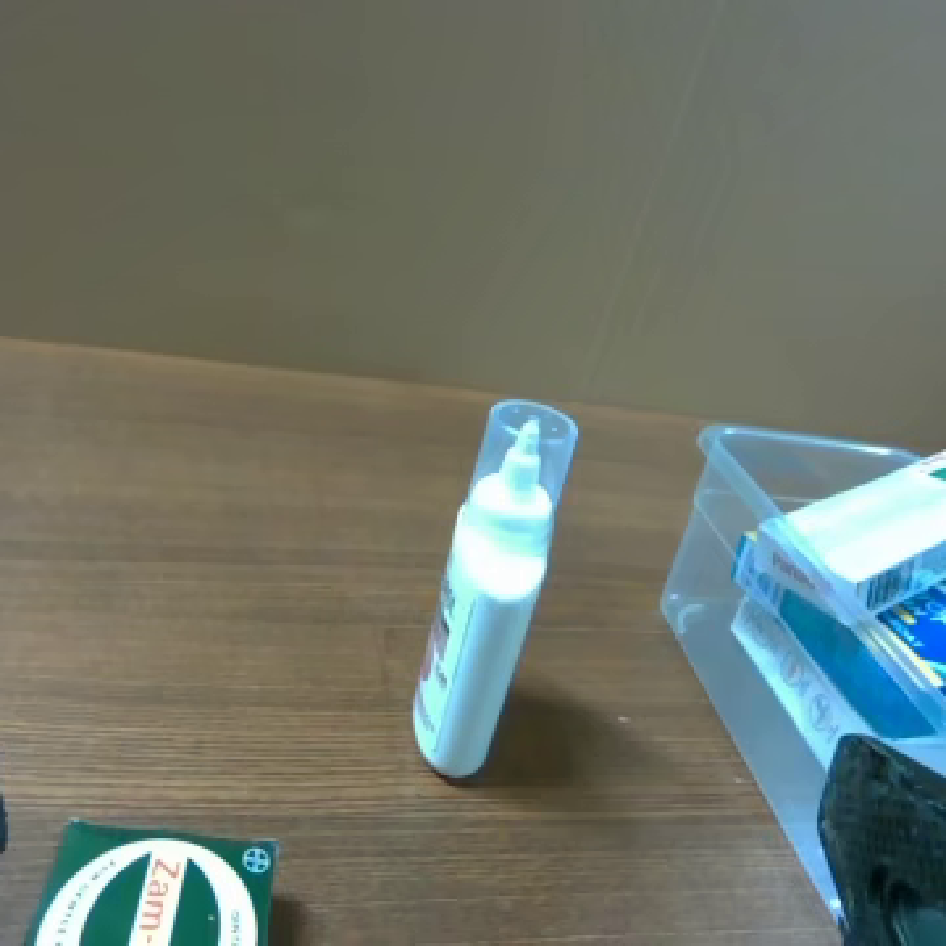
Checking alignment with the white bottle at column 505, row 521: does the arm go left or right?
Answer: right
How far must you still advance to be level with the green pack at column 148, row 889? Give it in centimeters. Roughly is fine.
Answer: About 8 cm.
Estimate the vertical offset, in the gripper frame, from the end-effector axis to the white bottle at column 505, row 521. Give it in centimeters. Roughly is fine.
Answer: 6 cm down.
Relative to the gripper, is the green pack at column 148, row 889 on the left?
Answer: yep
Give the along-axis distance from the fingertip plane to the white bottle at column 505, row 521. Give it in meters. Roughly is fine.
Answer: About 0.17 m.
